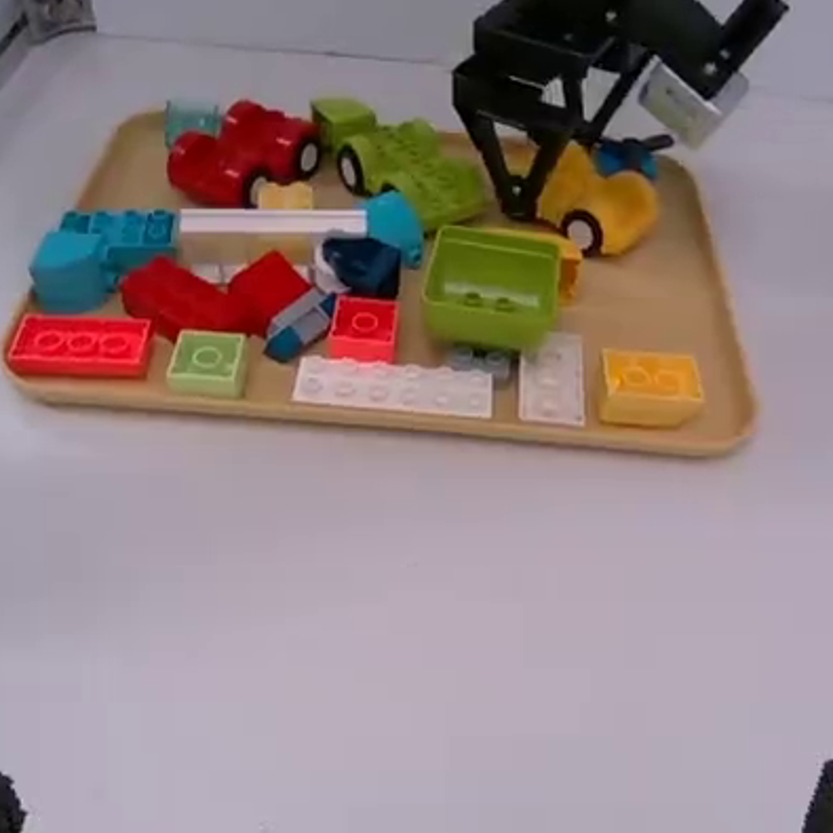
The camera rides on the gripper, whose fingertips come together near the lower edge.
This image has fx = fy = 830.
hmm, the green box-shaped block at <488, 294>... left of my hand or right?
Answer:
right
